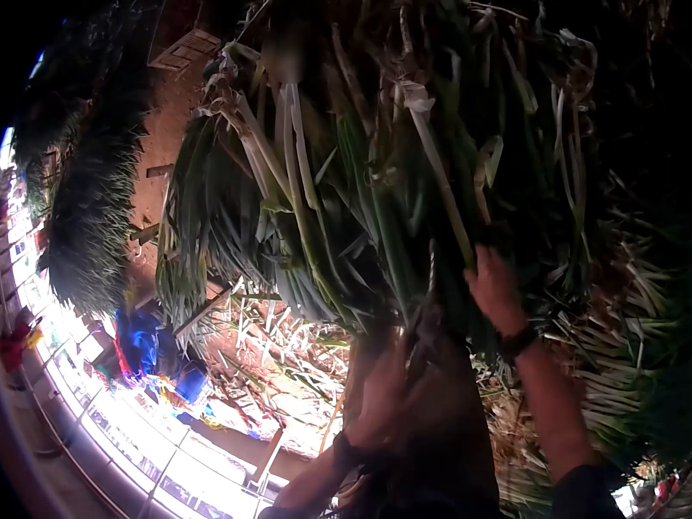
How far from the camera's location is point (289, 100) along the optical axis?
18.70 inches

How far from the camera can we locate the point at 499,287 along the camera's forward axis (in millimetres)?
392

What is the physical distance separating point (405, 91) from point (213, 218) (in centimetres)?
55.8

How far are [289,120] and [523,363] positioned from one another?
2.033 ft

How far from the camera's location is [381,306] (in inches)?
28.03

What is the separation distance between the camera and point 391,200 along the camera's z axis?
0.475 m

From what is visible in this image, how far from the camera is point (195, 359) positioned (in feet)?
5.539

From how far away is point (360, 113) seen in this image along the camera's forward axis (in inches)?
18.65

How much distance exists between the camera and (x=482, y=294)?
1.306 feet

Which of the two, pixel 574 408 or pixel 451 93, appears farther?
pixel 451 93

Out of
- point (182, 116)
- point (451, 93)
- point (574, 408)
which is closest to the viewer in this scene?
point (574, 408)

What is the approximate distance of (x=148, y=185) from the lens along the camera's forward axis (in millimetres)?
1316

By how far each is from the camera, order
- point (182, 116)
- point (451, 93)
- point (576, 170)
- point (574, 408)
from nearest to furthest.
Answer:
point (574, 408) → point (451, 93) → point (576, 170) → point (182, 116)

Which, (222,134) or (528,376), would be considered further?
(222,134)

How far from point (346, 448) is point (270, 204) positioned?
0.508 metres

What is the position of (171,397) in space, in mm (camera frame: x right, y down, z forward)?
(-1530, 1114, 1651)

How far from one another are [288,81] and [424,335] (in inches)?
21.79

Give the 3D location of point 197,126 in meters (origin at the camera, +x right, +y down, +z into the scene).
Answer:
(-0.399, -0.337, 0.547)

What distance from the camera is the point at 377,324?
0.750 m

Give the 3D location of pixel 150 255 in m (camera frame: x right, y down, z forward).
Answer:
(-1.418, -0.035, 1.520)

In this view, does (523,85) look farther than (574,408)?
Yes

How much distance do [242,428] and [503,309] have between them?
1.974 m

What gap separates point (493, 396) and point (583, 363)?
1.750 feet
